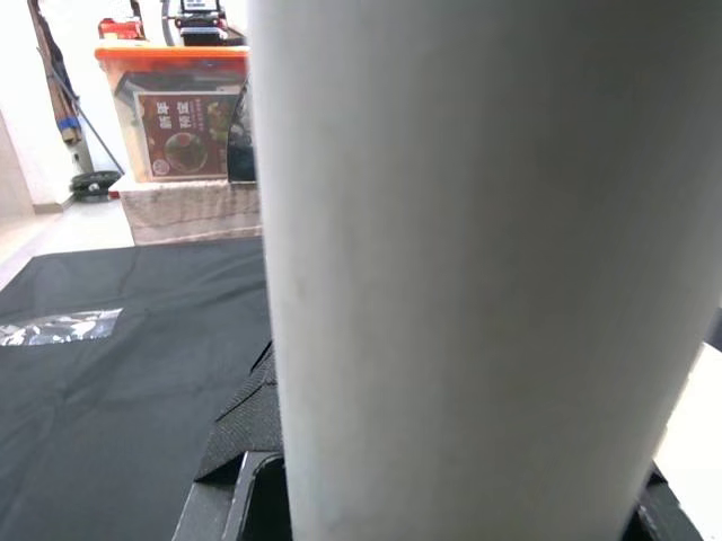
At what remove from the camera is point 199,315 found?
503mm

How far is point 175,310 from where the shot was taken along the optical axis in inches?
20.08

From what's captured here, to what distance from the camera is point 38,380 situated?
1.324 feet

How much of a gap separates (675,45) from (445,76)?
0.018 metres

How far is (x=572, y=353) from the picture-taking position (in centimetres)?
4.7

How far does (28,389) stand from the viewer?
0.393 meters

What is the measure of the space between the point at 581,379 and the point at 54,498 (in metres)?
0.364

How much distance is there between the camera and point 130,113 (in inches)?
38.76

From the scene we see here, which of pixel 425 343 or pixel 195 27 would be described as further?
pixel 195 27

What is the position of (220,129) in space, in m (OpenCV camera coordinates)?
(-0.317, -0.306, 1.011)

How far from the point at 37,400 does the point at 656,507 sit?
45.2cm

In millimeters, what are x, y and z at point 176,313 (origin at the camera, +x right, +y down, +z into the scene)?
(-206, 53, 503)

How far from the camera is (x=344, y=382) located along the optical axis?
0.172 ft

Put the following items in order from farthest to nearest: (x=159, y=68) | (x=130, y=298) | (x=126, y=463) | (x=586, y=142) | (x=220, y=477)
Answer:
(x=159, y=68)
(x=130, y=298)
(x=126, y=463)
(x=220, y=477)
(x=586, y=142)

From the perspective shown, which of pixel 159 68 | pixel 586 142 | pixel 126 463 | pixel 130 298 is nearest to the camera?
pixel 586 142

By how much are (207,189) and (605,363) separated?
106.8 cm

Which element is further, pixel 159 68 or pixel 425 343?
pixel 159 68

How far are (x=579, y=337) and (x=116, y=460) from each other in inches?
14.41

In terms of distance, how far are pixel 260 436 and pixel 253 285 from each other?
0.510 meters

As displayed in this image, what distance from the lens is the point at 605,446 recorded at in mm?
53

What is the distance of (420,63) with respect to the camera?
38 mm

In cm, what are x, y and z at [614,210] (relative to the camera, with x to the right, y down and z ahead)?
(2.3, -0.5, 4.1)

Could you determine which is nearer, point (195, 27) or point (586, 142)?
point (586, 142)
